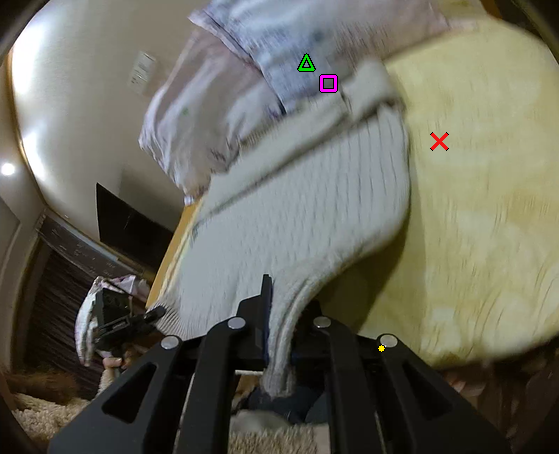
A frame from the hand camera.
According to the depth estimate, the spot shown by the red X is 155 millimeters from the camera.
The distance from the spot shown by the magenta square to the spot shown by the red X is 279 millimeters.
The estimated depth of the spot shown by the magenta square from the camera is 346 millimeters.
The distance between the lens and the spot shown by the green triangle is 324 millimeters.
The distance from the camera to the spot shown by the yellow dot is 67 millimeters.
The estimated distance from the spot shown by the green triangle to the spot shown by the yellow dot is 445 millimeters.
